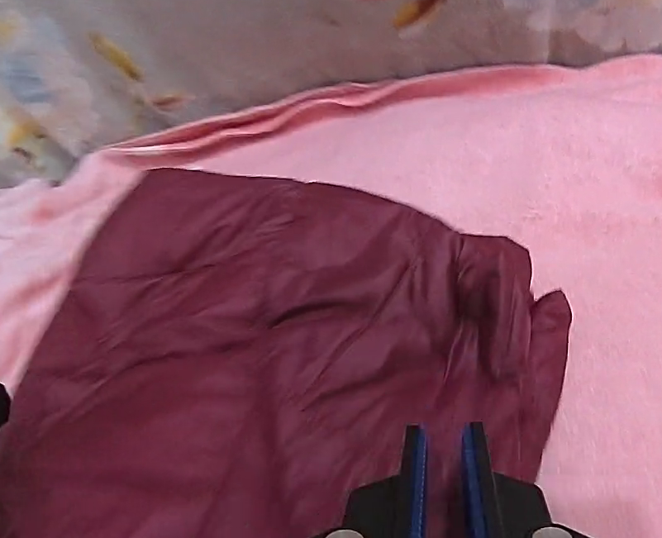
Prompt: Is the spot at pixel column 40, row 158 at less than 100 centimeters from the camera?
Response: yep

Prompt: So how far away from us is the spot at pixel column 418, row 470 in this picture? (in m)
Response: 0.098

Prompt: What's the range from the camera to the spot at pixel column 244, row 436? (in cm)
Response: 15.0

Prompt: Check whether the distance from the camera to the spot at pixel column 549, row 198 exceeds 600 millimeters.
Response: nope

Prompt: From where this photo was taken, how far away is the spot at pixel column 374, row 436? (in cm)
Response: 13.8

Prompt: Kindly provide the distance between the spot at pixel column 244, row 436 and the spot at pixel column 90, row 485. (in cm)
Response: 5.9

